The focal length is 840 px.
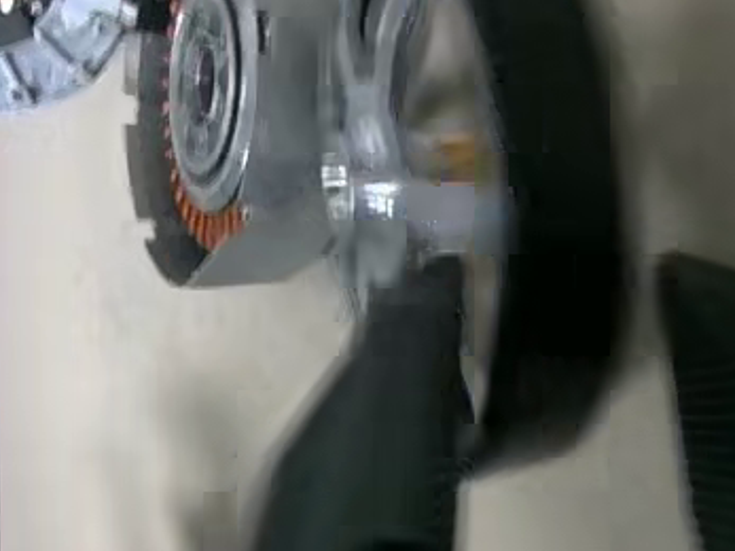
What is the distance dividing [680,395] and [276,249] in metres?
0.116

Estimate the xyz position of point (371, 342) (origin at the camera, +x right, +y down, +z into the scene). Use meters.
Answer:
(0.001, 0.006, 0.078)

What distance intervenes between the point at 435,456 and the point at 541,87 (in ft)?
0.117

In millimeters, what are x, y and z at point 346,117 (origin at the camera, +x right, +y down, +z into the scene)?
(-3, -28, 146)

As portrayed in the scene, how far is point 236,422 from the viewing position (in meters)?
0.255

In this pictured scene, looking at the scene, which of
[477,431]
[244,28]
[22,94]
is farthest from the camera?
[22,94]

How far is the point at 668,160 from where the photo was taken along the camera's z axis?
0.336ft

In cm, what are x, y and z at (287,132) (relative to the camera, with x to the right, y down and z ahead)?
(-1.5, -2.8, 16.3)

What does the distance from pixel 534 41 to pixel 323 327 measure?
0.127 metres

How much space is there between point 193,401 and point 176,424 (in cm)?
2.2

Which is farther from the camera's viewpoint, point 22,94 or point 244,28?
point 22,94

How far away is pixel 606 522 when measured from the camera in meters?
0.118

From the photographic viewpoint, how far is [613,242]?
0.081m

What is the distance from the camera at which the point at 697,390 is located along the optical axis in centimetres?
7.8

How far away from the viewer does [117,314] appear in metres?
0.372

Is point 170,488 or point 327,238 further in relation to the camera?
point 170,488

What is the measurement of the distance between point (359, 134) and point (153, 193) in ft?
0.297

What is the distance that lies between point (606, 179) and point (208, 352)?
0.210m

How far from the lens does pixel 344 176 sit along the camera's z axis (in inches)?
5.96

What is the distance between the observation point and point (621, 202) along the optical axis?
0.081 m

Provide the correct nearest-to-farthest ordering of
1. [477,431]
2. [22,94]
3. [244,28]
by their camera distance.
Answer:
[477,431] < [244,28] < [22,94]

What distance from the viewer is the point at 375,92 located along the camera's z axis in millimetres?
130

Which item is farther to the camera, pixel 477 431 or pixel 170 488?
pixel 170 488
